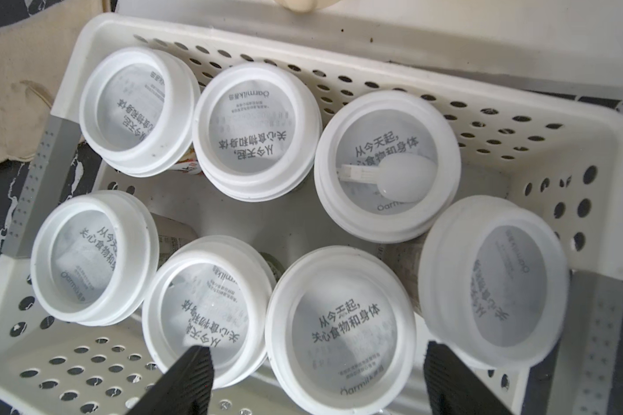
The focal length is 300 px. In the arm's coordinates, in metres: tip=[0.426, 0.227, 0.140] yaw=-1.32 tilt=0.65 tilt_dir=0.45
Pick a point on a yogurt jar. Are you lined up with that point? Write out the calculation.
Yogurt jar: pixel (341, 331)
Going straight down, the gripper lands at: (335, 323)
Offset right in the picture ≈ 0.002 m
Offset up in the picture ≈ -0.003 m
Picture right, in the arm's axes = (cos(yaw), sin(yaw)) = (cos(-1.32), sin(-1.32)) = (0.248, -0.969)
Picture up, in the arm's axes = (-sin(yaw), cos(yaw)) = (0.969, 0.248)
Move = offset right × picture right + offset up × picture up = 0.002 × (0.248, -0.969) + (-0.003) × (0.969, 0.248) = (-0.002, -0.003) m
Goal = tip + move = (0.426, 0.227) + (-0.002, -0.003) = (0.424, 0.224) m
Length of the move = √((-0.002)² + (-0.003)²) = 0.004 m
Lined up (within 0.02 m)? 0.004 < 0.02, so yes
